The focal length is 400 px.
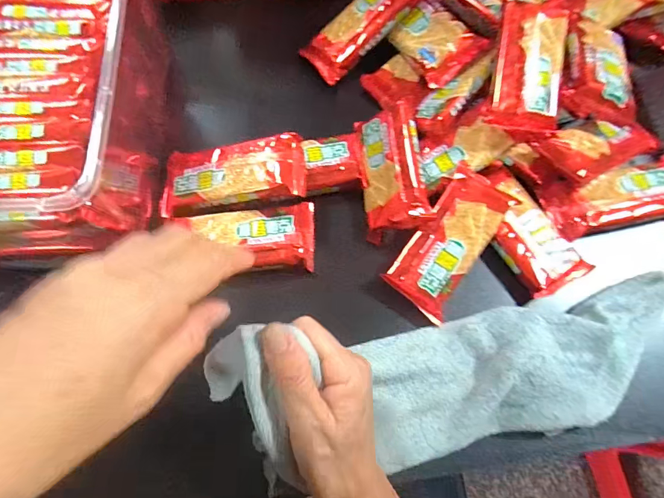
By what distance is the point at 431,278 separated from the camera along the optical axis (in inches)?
12.59

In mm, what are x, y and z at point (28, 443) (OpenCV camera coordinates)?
(-96, 62, 117)

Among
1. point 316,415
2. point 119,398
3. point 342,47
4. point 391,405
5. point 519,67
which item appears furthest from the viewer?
point 342,47

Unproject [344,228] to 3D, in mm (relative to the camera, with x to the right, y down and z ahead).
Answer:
(10, -17, 355)

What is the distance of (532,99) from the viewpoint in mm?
337

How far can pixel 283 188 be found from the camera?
31.8 cm

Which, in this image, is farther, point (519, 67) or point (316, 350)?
point (519, 67)

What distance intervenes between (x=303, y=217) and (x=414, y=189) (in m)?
0.094

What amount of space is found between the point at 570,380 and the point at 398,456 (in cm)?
13.3

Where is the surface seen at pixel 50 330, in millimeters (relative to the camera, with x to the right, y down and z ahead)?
(-96, 28, 128)

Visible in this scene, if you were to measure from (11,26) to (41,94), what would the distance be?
0.072 meters

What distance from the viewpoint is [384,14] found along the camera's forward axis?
1.297ft

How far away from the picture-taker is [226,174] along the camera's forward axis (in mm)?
332

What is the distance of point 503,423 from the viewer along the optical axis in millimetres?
289

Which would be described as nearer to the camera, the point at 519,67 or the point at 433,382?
the point at 433,382

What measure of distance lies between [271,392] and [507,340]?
0.181m

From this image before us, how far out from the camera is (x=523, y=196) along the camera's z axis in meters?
0.354

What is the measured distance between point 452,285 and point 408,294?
3.4 centimetres

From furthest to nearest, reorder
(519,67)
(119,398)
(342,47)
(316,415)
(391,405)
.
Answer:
(342,47), (519,67), (391,405), (316,415), (119,398)

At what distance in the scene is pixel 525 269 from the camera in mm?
333

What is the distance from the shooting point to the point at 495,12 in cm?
36.6

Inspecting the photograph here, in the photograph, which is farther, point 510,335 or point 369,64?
point 369,64

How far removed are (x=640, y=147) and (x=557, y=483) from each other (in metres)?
0.899
